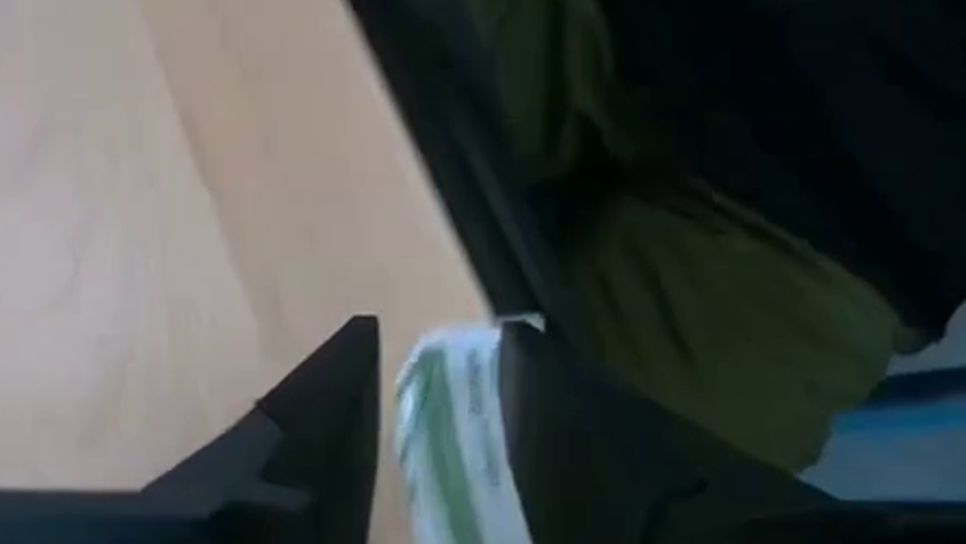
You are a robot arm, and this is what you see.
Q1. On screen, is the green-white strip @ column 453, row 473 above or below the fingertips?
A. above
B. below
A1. B

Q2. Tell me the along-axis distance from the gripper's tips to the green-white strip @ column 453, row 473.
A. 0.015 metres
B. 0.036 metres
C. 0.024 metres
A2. B

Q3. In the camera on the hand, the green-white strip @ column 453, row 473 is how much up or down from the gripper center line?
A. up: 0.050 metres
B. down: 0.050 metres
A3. B

